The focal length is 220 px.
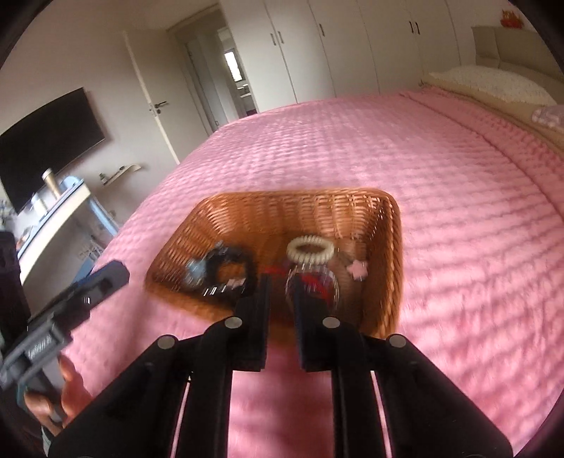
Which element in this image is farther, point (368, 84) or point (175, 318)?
point (368, 84)

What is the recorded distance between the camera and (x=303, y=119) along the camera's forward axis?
0.79 m

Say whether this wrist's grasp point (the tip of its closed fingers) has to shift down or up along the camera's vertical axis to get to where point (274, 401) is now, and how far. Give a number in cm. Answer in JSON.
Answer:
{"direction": "down", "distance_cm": 12.1}

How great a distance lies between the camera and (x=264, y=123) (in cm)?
89.4

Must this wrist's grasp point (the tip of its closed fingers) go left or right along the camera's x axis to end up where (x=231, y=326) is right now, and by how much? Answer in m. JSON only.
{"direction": "left", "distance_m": 0.021}

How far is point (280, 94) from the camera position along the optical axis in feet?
5.49

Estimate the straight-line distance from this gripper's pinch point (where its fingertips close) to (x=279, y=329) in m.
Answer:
0.05

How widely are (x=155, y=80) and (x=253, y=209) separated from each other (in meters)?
2.37

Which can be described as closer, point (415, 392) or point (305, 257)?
point (415, 392)

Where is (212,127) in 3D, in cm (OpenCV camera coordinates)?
(-110.0, -160.4, 306.0)

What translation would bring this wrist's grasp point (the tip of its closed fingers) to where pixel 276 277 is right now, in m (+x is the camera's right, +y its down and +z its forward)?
(-0.006, 0.016, 0.102)

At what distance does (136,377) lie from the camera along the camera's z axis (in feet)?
0.15

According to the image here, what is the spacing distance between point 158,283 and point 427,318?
0.31m

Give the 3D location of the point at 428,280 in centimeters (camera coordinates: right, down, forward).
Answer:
(16.4, 5.8, 19.8)

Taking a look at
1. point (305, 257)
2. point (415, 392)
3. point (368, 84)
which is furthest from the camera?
point (368, 84)

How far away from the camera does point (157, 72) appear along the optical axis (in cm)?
160.8

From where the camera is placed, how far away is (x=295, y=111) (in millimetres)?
957

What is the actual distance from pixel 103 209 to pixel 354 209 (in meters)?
1.28

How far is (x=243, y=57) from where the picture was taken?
1435 millimetres

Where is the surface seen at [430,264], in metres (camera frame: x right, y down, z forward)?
(0.176, 0.042, 0.211)

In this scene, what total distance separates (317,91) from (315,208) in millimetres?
1802

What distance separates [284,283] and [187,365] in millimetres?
163

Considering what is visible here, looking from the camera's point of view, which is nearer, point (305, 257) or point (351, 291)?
point (351, 291)

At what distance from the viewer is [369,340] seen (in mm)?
74

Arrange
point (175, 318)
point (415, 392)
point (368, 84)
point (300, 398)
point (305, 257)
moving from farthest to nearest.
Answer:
point (368, 84) → point (175, 318) → point (305, 257) → point (300, 398) → point (415, 392)

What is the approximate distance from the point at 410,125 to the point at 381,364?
2.316 ft

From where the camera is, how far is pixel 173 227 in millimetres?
425
